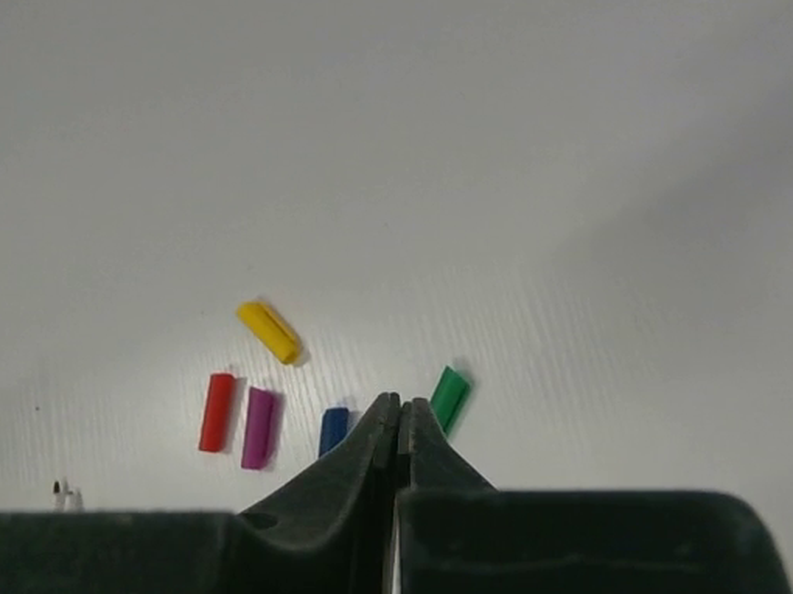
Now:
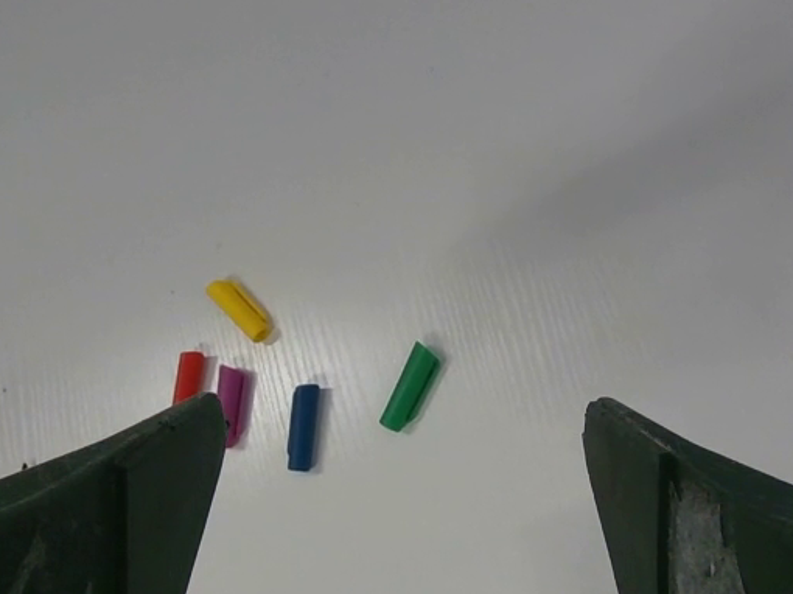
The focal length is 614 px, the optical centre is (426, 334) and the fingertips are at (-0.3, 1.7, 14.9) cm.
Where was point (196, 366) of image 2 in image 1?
[226, 388]
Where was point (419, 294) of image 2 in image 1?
[447, 316]
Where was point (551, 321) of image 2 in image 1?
[579, 344]
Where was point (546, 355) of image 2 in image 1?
[575, 378]
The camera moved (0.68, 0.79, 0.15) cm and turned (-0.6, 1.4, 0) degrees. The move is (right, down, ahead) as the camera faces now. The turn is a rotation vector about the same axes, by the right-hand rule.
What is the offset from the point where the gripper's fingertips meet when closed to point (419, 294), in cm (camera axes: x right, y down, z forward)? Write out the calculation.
In image 1: (447, 316)
Lens distortion: small
With the camera's turn undone = (447, 316) rotated by (0.6, -1.4, 0) degrees = (432, 310)
Shift in y = 310 − 294 = 16 px
Pixels from centre = 310 − 334 = -24 px
Depth = (focal length × move down − pixels from centre × move ahead) ÷ shift = (614 × 0.79 − (-24) × 0.15) ÷ 16 = (485.06 − (-3.6)) ÷ 16 = 488.66 ÷ 16 = 30.5 cm
Right of the camera = (x − centre x) × depth ÷ focal length = (419 − 426) × 30.5 ÷ 614 = -0.3 cm
Down from the camera = (y − centre y) × depth ÷ focal length = (294 − 334) × 30.5 ÷ 614 = -2.0 cm
Offset = (right, down, depth) − fingertips = (-0.3, -2.0, 30.5) − (-0.3, 1.7, 14.9) = (0.0, -3.7, 15.6) cm
Between the fingers? no
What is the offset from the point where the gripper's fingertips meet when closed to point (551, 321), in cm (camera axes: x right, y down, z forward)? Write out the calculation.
In image 1: (579, 344)
Lens distortion: small
With the camera's turn undone = (579, 344) rotated by (0.6, -1.4, 0) degrees = (563, 338)
Shift in y = 338 − 321 = 17 px
Pixels from centre = 338 − 334 = 4 px
Depth = (focal length × move down − pixels from centre × move ahead) ÷ shift = (614 × 0.79 − 4 × 0.15) ÷ 17 = (485.06 − 0.6) ÷ 17 = 484.46 ÷ 17 = 28.5 cm
Right of the camera = (x − centre x) × depth ÷ focal length = (551 − 426) × 28.5 ÷ 614 = 5.8 cm
Down from the camera = (y − centre y) × depth ÷ focal length = (321 − 334) × 28.5 ÷ 614 = -0.6 cm
Offset = (right, down, depth) − fingertips = (5.8, -0.6, 28.5) − (-0.3, 1.7, 14.9) = (6.1, -2.3, 13.6) cm
Between the fingers? no
